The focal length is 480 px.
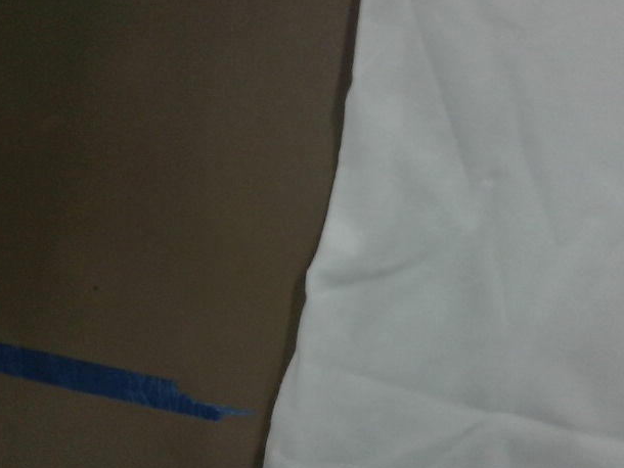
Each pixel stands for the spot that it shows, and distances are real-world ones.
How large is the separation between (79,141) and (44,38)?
34 mm

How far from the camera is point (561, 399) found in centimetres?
14.9

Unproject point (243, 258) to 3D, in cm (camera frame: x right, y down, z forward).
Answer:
(-2.1, 0.8, 15.0)

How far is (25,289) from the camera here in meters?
0.152

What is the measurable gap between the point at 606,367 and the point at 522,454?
0.038m

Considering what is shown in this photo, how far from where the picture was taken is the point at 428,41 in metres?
0.145

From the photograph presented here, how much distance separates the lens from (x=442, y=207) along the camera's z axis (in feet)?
0.483

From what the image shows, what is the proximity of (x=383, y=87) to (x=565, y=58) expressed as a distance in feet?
0.183

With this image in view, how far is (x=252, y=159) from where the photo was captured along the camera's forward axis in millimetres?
148

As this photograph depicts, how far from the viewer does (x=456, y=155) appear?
14.6 centimetres

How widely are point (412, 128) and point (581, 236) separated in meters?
0.062

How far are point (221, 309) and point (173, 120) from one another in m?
0.061

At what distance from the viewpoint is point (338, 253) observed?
0.148 m

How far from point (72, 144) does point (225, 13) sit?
6.3 centimetres

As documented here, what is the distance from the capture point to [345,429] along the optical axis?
0.490 ft

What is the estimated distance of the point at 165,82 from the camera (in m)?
0.148

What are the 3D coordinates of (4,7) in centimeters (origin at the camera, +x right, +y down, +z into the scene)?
(-9.6, -7.1, 14.8)

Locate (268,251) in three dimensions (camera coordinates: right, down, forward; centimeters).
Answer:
(-1.4, 0.6, 15.0)
